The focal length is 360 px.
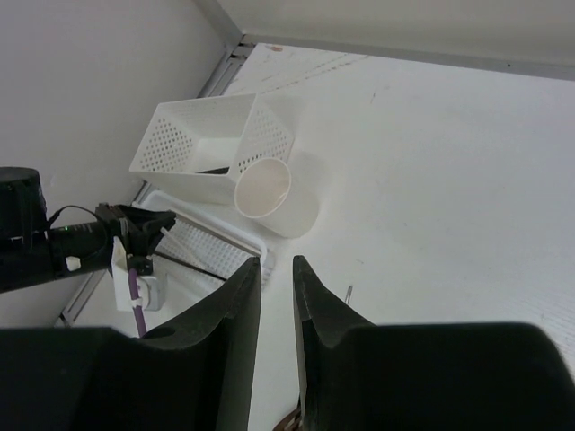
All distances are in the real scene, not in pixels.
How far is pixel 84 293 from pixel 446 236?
1.995 feet

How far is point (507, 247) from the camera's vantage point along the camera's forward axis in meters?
0.335

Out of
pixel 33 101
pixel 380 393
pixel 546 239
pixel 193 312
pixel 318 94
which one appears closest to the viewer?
pixel 380 393

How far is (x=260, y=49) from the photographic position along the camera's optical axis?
64.8cm

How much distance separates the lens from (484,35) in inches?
16.37

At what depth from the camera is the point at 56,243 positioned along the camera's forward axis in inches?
14.21

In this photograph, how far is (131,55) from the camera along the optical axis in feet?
2.149

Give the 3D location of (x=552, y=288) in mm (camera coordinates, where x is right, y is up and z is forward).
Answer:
(229, -62, 305)

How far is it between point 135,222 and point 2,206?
14.4 cm

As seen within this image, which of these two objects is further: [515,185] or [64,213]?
[64,213]

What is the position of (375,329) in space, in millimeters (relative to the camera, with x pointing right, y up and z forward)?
(8, -11, 34)

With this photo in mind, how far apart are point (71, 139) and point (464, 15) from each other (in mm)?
639

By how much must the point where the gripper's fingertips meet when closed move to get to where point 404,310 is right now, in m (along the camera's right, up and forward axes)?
(0.122, -0.074, 0.208)

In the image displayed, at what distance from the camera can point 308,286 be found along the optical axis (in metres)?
0.105

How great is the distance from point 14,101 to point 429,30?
621 millimetres

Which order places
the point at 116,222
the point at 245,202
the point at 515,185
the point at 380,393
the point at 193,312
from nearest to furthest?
the point at 380,393, the point at 193,312, the point at 515,185, the point at 116,222, the point at 245,202

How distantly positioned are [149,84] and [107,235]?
1.401 ft

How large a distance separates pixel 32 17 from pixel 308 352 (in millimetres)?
702

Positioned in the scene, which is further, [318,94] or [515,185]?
[318,94]

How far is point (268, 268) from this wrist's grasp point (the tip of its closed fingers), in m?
0.292

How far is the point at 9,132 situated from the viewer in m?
0.557

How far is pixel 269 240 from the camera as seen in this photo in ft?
1.551

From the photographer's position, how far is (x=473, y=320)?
0.325 meters

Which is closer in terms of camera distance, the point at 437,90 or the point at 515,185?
the point at 515,185

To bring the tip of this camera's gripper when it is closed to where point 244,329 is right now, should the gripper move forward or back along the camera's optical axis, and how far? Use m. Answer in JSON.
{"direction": "back", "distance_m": 0.058}

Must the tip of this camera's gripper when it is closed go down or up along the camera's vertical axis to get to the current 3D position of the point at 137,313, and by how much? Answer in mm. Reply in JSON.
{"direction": "down", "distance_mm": 69}

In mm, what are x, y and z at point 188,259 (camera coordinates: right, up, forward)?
(-150, -61, 528)
